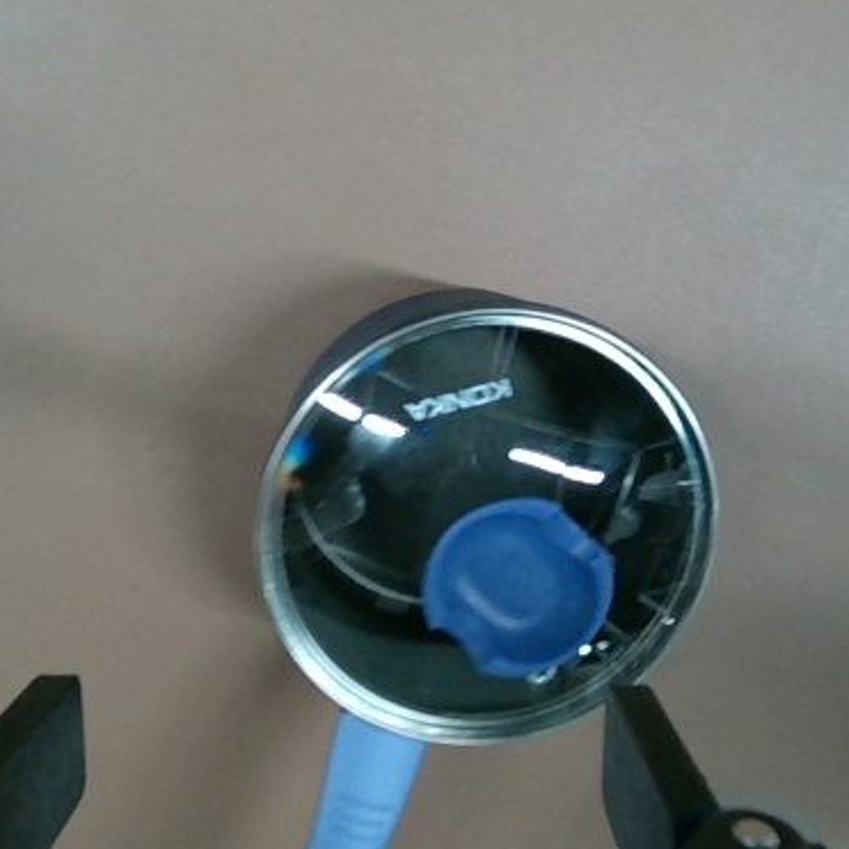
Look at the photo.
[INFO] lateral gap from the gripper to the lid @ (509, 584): Right: 5 cm
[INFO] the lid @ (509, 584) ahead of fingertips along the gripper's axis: 12 cm
